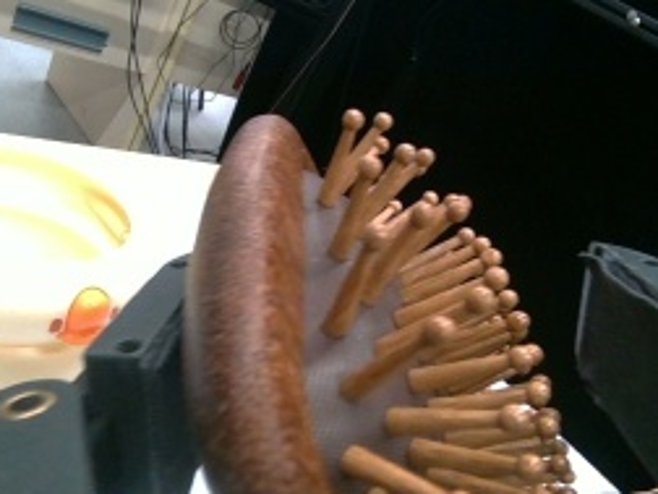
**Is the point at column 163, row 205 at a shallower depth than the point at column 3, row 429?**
no

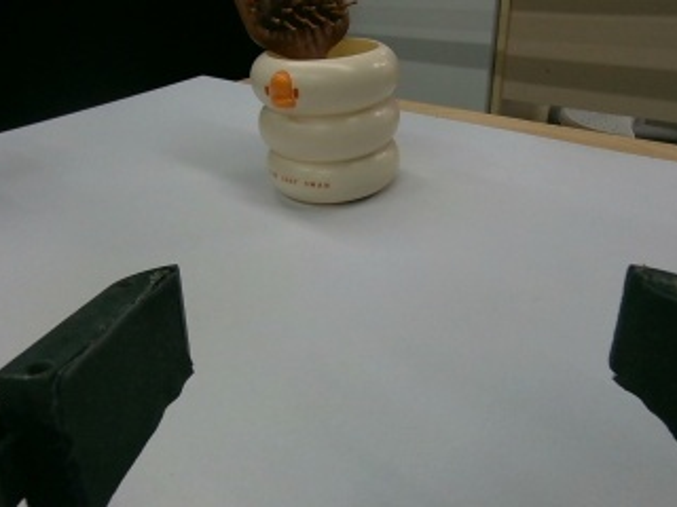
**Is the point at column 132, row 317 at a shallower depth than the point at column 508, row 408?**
yes

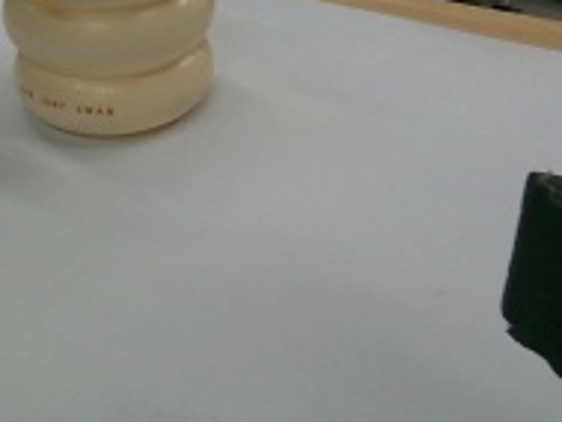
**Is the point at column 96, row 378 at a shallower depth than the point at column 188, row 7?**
yes

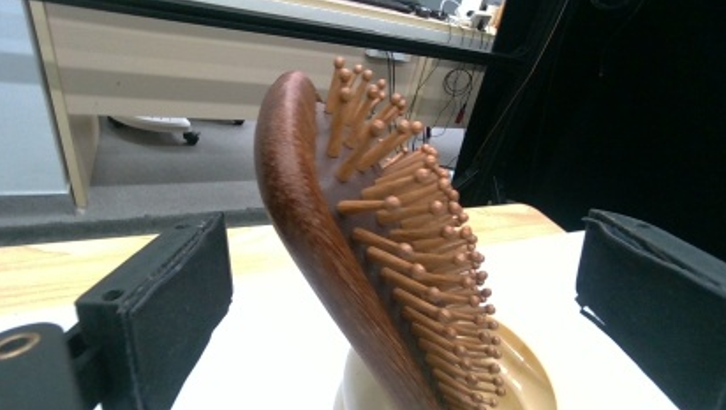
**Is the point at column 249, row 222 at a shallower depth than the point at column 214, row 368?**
no

